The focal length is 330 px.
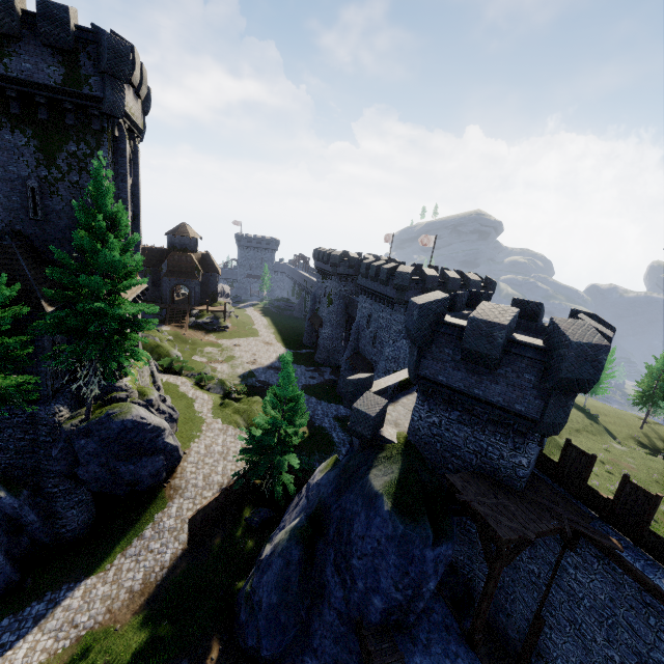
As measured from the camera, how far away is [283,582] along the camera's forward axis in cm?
1530

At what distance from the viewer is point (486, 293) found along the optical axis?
17.4 m

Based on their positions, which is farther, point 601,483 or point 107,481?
point 601,483

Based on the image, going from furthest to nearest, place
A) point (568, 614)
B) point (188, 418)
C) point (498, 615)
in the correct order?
point (188, 418)
point (498, 615)
point (568, 614)

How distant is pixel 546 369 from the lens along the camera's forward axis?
36.9 ft

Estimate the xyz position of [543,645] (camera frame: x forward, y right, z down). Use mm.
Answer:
(13000, 8267, 12289)

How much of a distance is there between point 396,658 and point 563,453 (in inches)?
383

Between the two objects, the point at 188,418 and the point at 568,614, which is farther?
the point at 188,418

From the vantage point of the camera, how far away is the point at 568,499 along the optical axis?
12734 mm

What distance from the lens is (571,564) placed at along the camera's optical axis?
39.7ft

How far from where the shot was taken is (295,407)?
21875 mm

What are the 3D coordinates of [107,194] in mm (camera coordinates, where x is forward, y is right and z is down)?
(15453, -10455, -6399)

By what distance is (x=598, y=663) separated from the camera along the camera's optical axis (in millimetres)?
11164

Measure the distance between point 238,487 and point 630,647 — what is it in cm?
1858

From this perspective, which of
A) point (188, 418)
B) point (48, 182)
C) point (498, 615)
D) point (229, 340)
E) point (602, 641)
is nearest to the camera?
point (602, 641)

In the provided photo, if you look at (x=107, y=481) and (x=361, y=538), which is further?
(x=107, y=481)

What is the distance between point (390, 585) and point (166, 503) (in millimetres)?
15966

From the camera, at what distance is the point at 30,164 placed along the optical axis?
1834 centimetres

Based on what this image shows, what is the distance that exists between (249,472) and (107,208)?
16979 millimetres

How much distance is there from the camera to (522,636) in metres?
13.9

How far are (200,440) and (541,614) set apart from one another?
23148 millimetres

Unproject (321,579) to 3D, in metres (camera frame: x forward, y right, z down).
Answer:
(14.54, -0.48, 10.84)

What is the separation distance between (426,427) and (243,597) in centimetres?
1267
